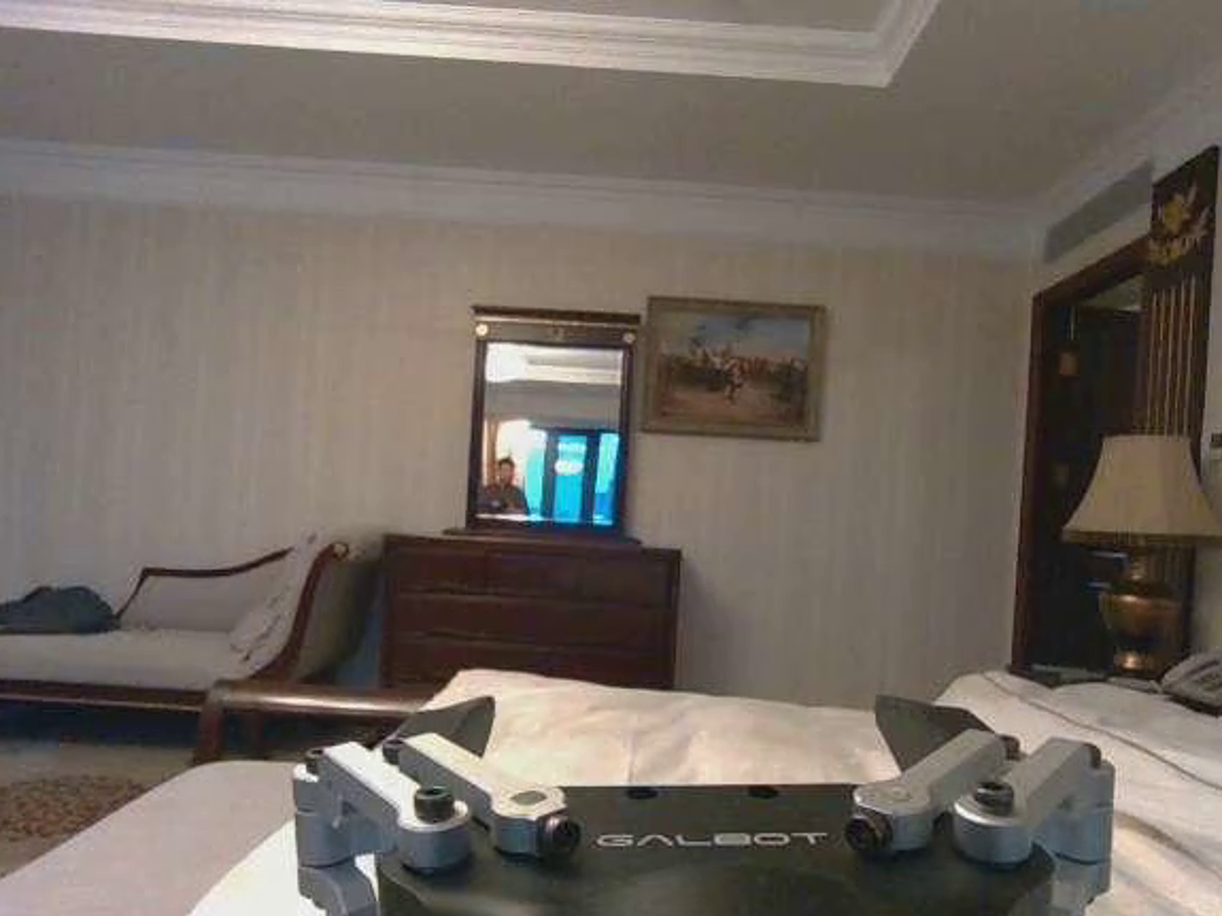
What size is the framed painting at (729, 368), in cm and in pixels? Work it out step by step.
True span ~ 78.9 cm
Opposite edges: (645, 363), (821, 374)
Apparent span = sqrt((821 - 645)**2 + (374 - 363)**2) = 176 px
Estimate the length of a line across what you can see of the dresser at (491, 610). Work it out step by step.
True span ~ 112.0 cm
Opposite edges: (386, 610), (677, 612)
Apparent span = sqrt((677 - 386)**2 + (612 - 610)**2) = 291 px
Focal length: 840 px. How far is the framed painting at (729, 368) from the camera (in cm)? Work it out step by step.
Distance from the camera = focal length * true span / apparent span = 840 * 78.9 / 176 = 376.6 cm
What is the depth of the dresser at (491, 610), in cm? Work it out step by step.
Distance from the camera = focal length * true span / apparent span = 840 * 112.0 / 291 = 323.3 cm
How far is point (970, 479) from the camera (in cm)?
376.5
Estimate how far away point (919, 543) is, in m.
3.759
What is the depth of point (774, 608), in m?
3.743
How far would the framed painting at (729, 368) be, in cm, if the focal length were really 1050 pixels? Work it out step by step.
Distance from the camera = focal length * true span / apparent span = 1050 * 78.9 / 176 = 470.7 cm
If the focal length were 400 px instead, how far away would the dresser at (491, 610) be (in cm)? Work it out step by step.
Distance from the camera = focal length * true span / apparent span = 400 * 112.0 / 291 = 154.0 cm
